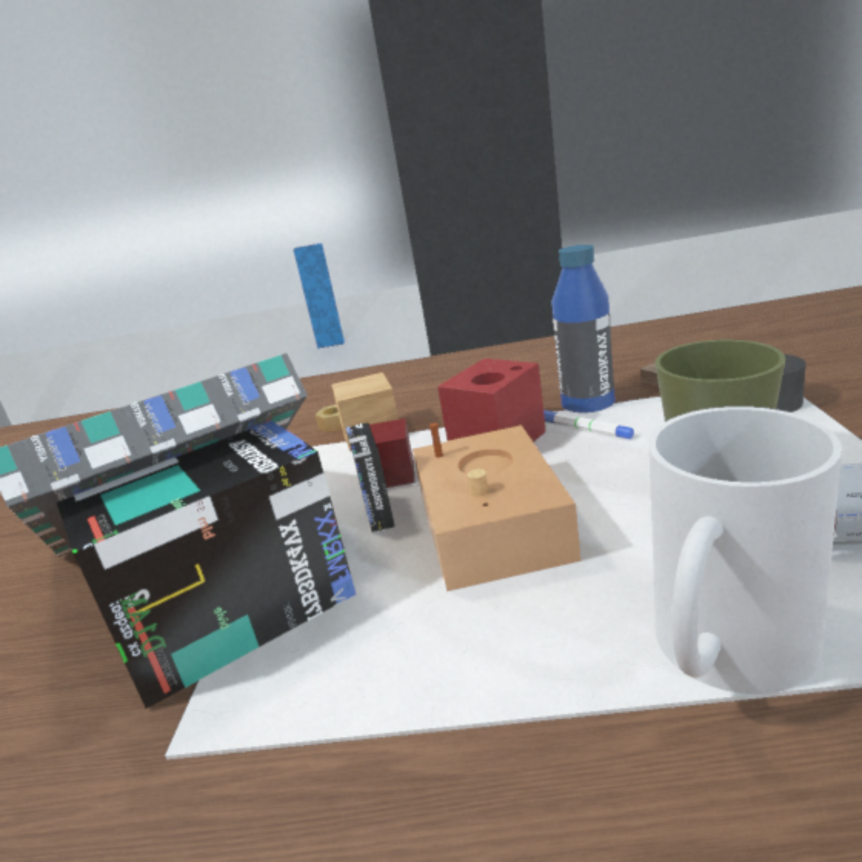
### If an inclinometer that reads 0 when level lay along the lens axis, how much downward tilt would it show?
roughly 24 degrees

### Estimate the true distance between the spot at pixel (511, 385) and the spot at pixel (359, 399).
roughly 150 millimeters

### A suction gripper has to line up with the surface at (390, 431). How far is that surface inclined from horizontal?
roughly 0 degrees

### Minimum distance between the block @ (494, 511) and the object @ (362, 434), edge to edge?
roughly 25 millimeters

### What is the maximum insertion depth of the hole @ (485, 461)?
roughly 5 millimeters

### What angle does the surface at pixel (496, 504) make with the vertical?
roughly 89 degrees

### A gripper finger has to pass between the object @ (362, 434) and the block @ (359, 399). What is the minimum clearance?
roughly 103 millimeters

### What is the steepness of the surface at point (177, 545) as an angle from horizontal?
roughly 90 degrees

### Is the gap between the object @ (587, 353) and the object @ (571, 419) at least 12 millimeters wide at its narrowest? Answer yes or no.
yes

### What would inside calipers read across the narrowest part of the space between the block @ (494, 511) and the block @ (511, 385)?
roughly 20 millimeters

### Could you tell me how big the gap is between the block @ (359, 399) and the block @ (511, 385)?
roughly 67 millimeters

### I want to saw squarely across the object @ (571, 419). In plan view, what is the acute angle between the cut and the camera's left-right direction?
roughly 41 degrees

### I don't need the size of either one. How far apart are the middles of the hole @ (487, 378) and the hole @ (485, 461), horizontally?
roughly 107 millimeters

